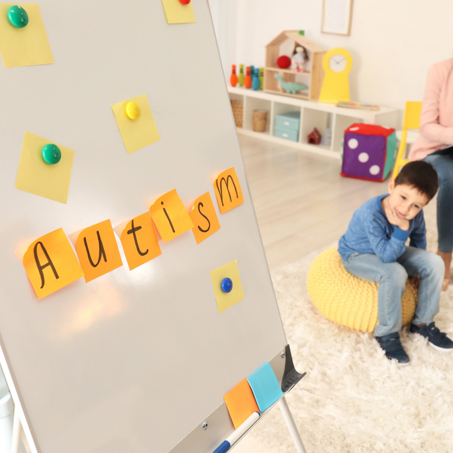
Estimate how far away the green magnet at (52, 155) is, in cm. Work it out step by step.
Edge pixels: (51, 143), (51, 164)
Physical size ~ 2.5 cm
Size in pixels = 164 - 143 = 21 px
Focal length ~ 480 px
Depth = focal length * physical size / size in pixels = 480 * 2.5 / 21 = 57.1 cm
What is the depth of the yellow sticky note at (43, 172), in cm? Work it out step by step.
Edge pixels: (49, 140), (38, 195)
Physical size ~ 6.6 cm
Size in pixels = sqrt((49 - 38)**2 + (195 - 140)**2) = 56 px
Depth = focal length * physical size / size in pixels = 480 * 6.6 / 56 = 56.6 cm
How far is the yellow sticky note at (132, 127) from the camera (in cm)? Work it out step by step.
Edge pixels: (127, 99), (144, 147)
Physical size ~ 7.0 cm
Size in pixels = sqrt((144 - 127)**2 + (147 - 99)**2) = 51 px
Depth = focal length * physical size / size in pixels = 480 * 7.0 / 51 = 65.9 cm
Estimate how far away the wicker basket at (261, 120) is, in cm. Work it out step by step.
Edge pixels: (260, 109), (258, 131)
Physical size ~ 21.0 cm
Size in pixels = sqrt((260 - 258)**2 + (131 - 109)**2) = 22 px
Depth = focal length * physical size / size in pixels = 480 * 21.0 / 22 = 458.2 cm
